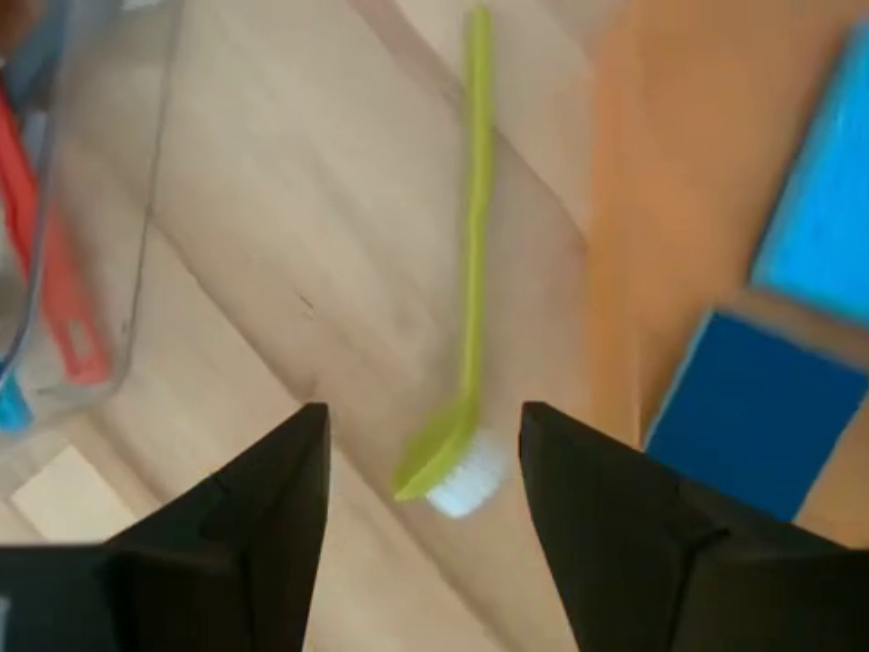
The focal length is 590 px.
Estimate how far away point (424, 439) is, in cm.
24.3
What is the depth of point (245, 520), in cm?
6.4
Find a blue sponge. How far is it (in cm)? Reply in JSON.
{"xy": [763, 404], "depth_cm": 22.4}
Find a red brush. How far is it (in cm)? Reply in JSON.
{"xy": [67, 310], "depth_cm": 24.6}
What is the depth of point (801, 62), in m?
0.23
